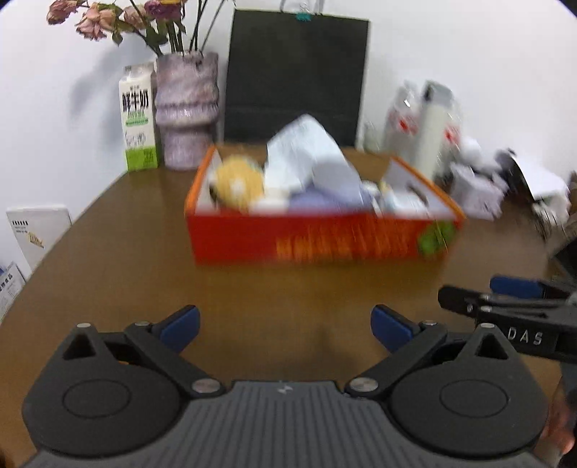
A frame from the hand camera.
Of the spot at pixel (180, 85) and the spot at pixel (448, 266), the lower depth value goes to the spot at pixel (448, 266).
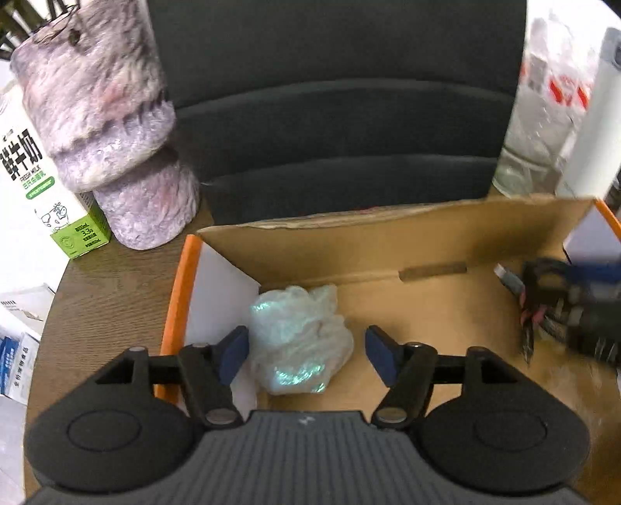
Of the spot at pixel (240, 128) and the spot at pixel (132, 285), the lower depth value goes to the spot at pixel (240, 128).
